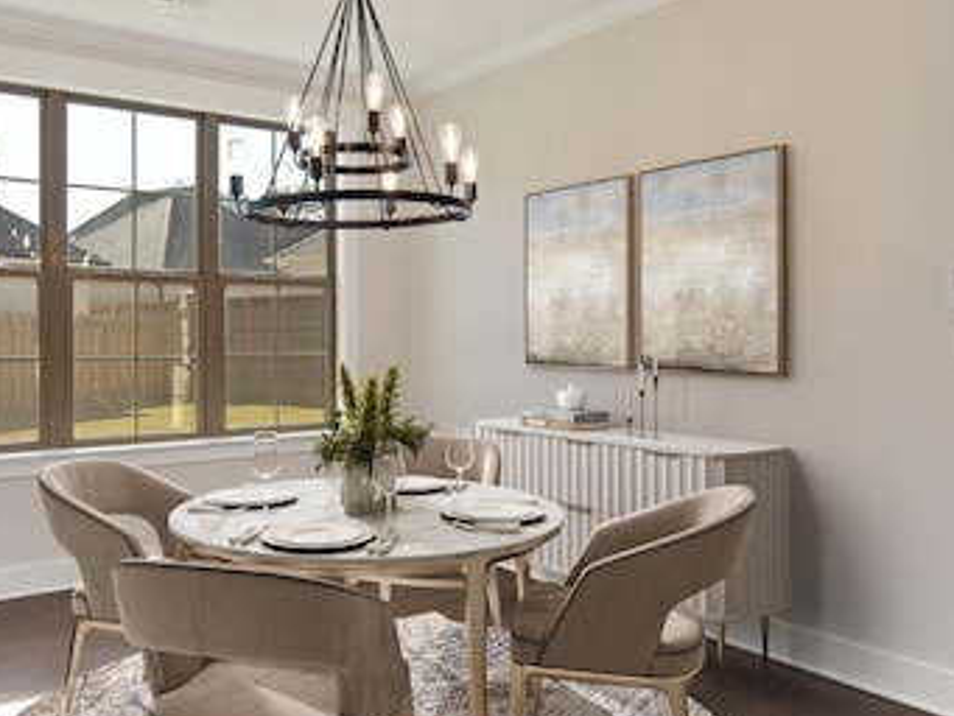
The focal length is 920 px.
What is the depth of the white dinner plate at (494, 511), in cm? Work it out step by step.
Edge pixels: (442, 511), (546, 514)
Real span ≈ 29.9 cm
Span in the image = √((546 - 442)² + (514 - 511)²) = 104 px
Depth = focal length · real span / span in the image = 920 · 29.9 / 104 = 264.5 cm
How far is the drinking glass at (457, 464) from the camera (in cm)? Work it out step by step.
Edge pixels: (461, 436), (461, 489)
Real span ≈ 20.7 cm
Span in the image = 489 - 436 = 53 px
Depth = focal length · real span / span in the image = 920 · 20.7 / 53 = 359.3 cm
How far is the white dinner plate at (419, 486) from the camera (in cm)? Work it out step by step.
Edge pixels: (396, 485), (449, 485)
Real span ≈ 17.6 cm
Span in the image = 449 - 396 = 53 px
Depth = focal length · real span / span in the image = 920 · 17.6 / 53 = 305.5 cm
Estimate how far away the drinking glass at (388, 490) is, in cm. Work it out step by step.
Edge pixels: (389, 441), (384, 538)
Real span ≈ 27.5 cm
Span in the image = √((389 - 384)² + (538 - 441)²) = 97 px
Depth = focal length · real span / span in the image = 920 · 27.5 / 97 = 260.8 cm
